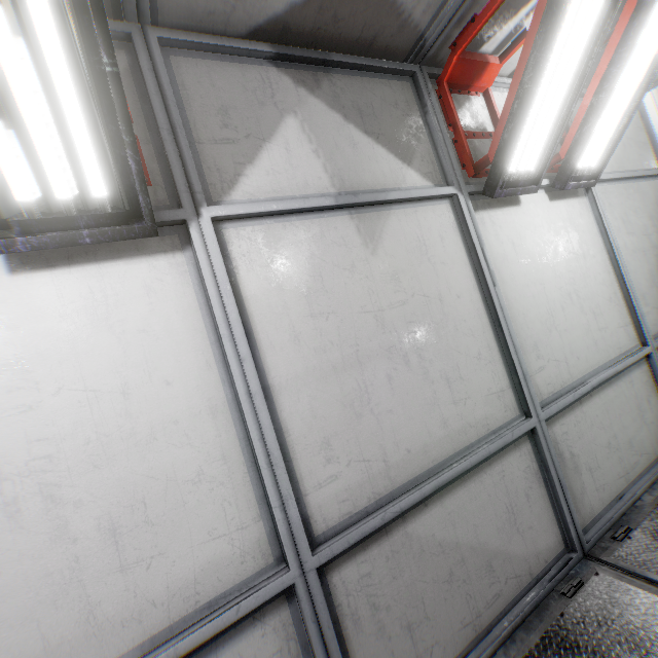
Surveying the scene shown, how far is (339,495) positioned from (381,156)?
7.38 ft

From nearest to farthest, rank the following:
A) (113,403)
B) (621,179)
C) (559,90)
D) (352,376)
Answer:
(113,403) → (352,376) → (559,90) → (621,179)

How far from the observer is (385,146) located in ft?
7.87

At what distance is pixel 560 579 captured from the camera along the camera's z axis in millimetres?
2314

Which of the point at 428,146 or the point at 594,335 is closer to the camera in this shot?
the point at 428,146

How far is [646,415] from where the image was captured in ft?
10.6

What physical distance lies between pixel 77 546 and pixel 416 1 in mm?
3518

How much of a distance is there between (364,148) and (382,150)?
0.16 meters

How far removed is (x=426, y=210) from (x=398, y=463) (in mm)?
1793

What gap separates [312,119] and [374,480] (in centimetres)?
231

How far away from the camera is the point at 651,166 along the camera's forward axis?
4.29m

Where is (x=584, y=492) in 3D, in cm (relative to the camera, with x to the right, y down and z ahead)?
(206, 132, 266)

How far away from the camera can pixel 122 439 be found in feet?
4.76

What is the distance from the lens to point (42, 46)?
1.07m

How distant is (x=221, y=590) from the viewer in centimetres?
151

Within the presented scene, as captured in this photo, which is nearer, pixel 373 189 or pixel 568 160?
pixel 373 189

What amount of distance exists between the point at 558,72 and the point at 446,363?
214 cm

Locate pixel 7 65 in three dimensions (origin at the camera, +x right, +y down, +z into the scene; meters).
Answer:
(-1.02, -0.84, 1.05)

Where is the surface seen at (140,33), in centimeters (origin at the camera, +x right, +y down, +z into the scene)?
(-100, -156, 174)

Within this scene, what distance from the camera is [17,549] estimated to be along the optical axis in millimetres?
1256

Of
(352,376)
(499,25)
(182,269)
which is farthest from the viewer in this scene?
(499,25)

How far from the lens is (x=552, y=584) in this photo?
7.47 feet

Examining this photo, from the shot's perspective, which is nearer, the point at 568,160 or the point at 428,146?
the point at 428,146
